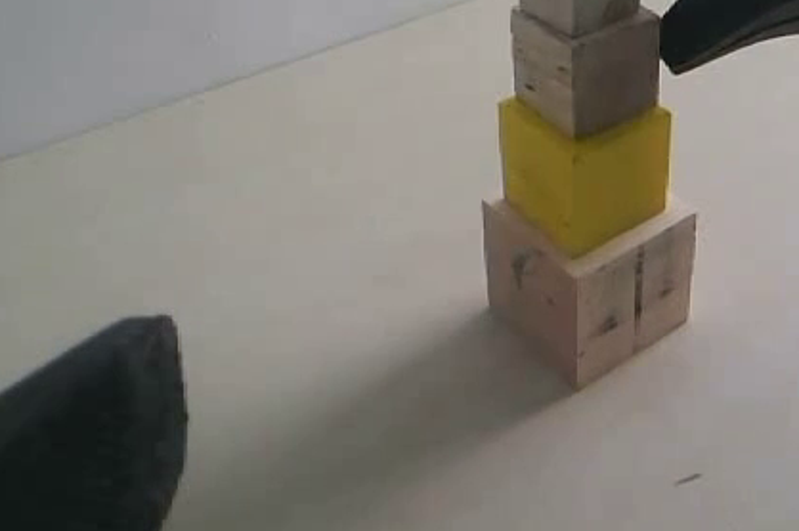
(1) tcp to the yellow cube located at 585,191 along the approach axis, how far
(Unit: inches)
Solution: Around 11.5 in
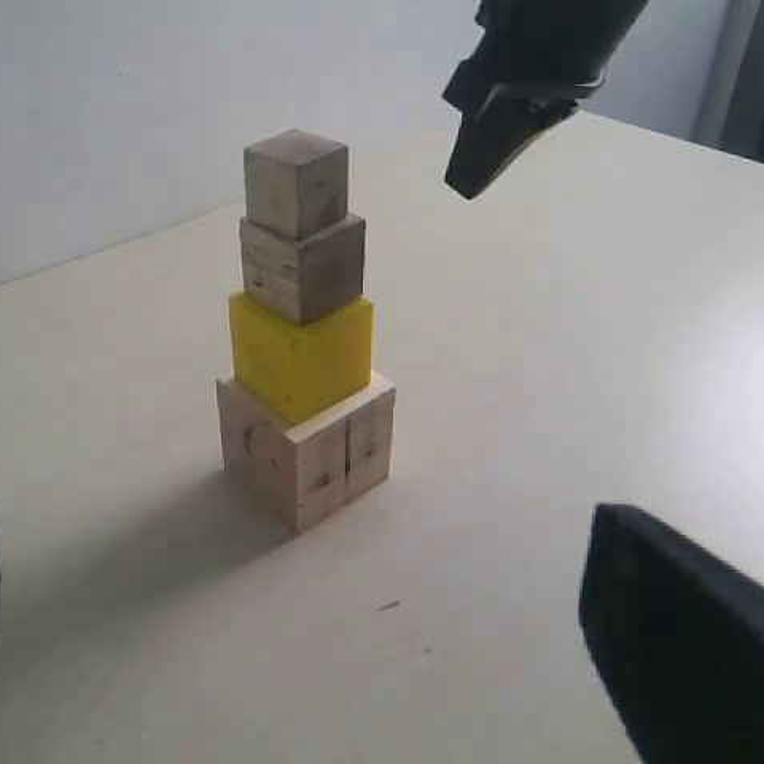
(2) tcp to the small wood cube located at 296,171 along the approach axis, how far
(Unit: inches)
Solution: Around 11.2 in
